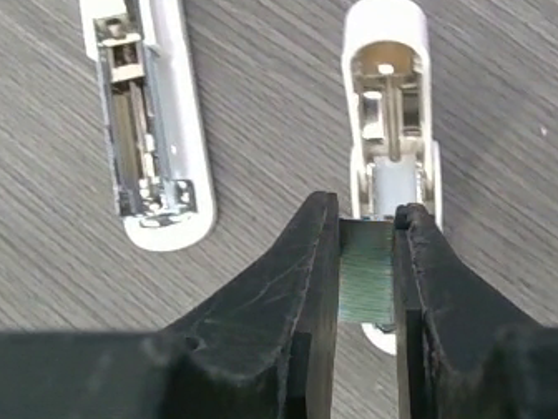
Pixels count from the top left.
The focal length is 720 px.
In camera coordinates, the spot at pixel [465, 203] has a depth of 0.23 metres.
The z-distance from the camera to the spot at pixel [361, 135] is 0.20 metres.
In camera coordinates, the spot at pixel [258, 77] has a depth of 0.25 metres.
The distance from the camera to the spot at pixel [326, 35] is 0.24 metres.
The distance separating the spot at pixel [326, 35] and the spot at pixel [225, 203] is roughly 0.07 metres.
